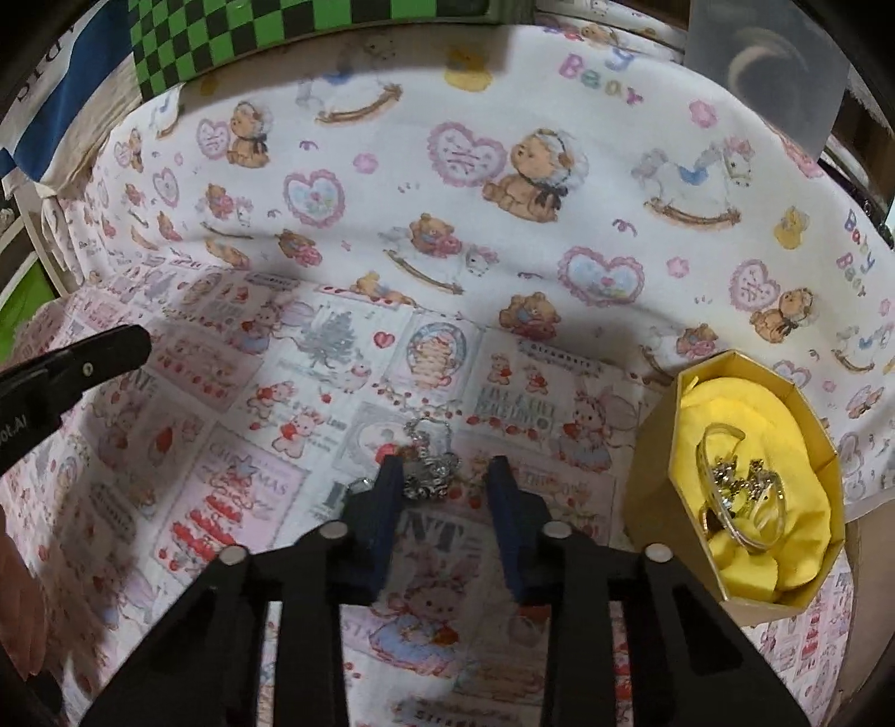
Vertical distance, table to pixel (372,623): 0.0 cm
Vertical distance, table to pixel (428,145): 8.8 cm
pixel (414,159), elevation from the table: 8.2 cm
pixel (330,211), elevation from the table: 5.3 cm
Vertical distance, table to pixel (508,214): 6.4 cm
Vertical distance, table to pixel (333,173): 7.3 cm
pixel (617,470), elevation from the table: 0.0 cm
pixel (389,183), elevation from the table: 7.0 cm
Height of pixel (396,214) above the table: 5.5 cm
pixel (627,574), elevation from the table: 4.9 cm
